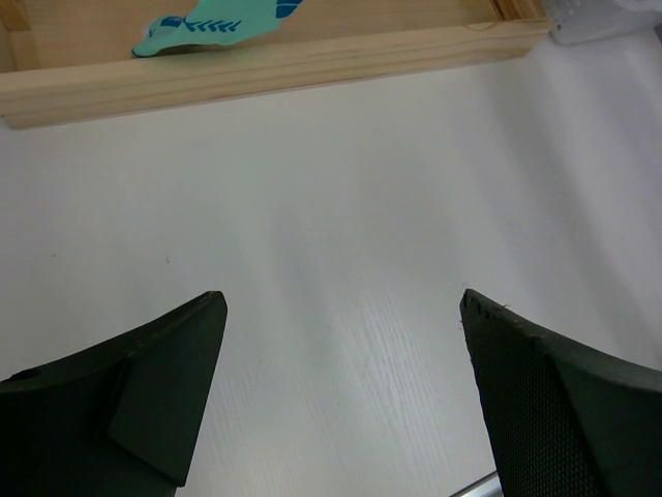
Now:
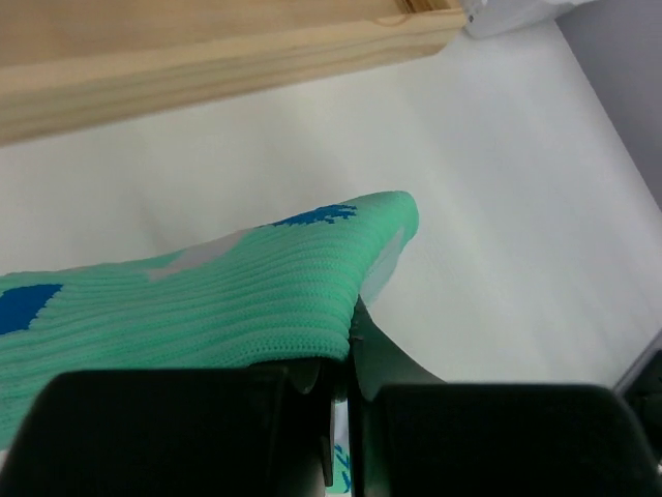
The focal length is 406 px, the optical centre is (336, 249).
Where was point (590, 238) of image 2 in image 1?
out of view
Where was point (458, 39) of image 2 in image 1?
[545, 45]
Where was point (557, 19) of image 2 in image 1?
[655, 28]
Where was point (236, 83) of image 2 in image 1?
[353, 70]
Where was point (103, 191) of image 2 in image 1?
[255, 138]
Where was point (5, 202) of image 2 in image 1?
[198, 138]
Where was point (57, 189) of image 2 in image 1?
[227, 134]
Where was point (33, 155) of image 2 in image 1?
[216, 110]
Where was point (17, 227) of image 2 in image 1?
[202, 154]
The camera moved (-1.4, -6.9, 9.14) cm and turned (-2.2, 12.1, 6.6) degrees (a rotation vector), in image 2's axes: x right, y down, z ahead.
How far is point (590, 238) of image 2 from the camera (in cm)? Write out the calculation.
Same point in image 1: out of view, so can't triangulate
Depth ~ 48.1 cm
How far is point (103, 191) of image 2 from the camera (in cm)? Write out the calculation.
Same point in image 1: (255, 138)
Lens distortion: small
Without the rotation = (255, 138) rotated by (2.2, -12.1, -6.6) degrees = (144, 128)
Disparity in y = 128 - 191 = -63 px
Pixels from centre = 128 - 249 = -121 px
Depth = (focal length * move down - pixels from centre * move ahead) / disparity = (406 * (-6.9) - (-121) * 9.14) / (-63) = (-2801.4 - (-1105.94)) / (-63) = -1695.46 / (-63) = 26.9 cm
